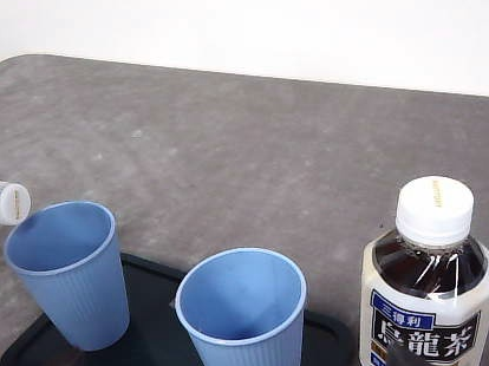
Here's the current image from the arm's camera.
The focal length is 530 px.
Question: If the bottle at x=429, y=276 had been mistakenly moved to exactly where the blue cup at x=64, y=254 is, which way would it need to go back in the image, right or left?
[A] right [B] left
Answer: [A]

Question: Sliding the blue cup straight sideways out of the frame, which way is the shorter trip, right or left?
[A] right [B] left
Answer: [B]

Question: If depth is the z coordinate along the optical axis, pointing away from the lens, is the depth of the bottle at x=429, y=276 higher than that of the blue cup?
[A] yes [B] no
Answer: [B]

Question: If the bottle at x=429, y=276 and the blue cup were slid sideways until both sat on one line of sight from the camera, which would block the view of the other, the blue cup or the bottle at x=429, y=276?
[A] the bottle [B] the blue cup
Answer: [A]

